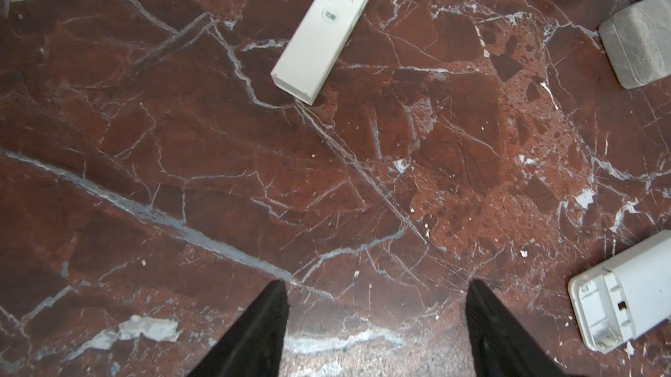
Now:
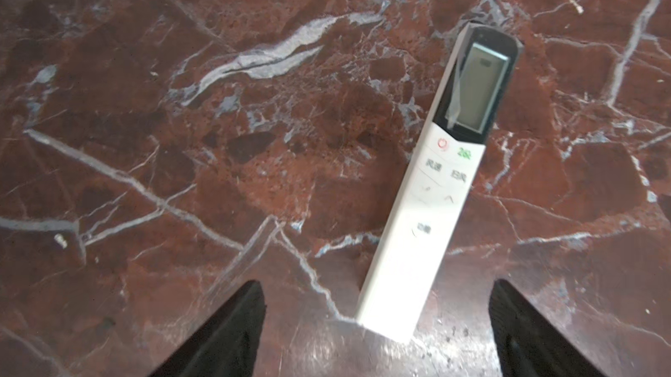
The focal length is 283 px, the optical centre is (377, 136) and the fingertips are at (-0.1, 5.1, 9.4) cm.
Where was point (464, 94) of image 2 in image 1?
out of view
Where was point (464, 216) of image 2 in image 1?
[362, 41]
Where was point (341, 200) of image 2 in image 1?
[270, 13]
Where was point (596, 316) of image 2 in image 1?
[449, 127]
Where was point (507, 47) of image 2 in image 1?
out of view
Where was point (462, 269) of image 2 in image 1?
[359, 79]
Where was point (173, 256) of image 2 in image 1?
[106, 28]
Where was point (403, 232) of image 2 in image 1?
[314, 15]
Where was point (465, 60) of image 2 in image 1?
out of view
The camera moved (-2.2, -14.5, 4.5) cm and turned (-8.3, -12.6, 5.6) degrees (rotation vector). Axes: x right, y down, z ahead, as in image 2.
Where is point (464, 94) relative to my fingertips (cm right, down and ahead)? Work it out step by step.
Same point in image 1: out of view, so can't triangulate
Depth by eye ≈ 13.9 cm
Right of the camera ≈ 4.3 cm
Down from the camera ≈ -1.9 cm
Offset = (right, down, depth) − fingertips = (4.3, -1.9, 13.9) − (-0.1, 5.1, 9.4) = (4.4, -7.0, 4.5) cm
Would closing now pinch that exact spot? no
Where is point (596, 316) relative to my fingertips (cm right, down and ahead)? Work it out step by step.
Same point in image 1: (449, 127)
Lens distortion: small
Without the rotation = (449, 127) rotated by (8.3, 12.6, -5.6) degrees = (519, 72)
Disparity in y = 72 − 316 = -244 px
Pixels from centre = 72 − 136 = -64 px
Depth = (focal length × move down − pixels from centre × move ahead) / disparity = (283 × (-14.5) − (-64) × 4.5) / (-244) = (-4103.5 − (-288)) / (-244) = -3815.5 / (-244) = 15.6 cm
Right of the camera ≈ 12.1 cm
Down from the camera ≈ 9.3 cm
Offset = (right, down, depth) − fingertips = (12.1, 9.3, 15.6) − (-0.1, 5.1, 9.4) = (12.2, 4.2, 6.2) cm
Would closing now pinch that exact spot? no
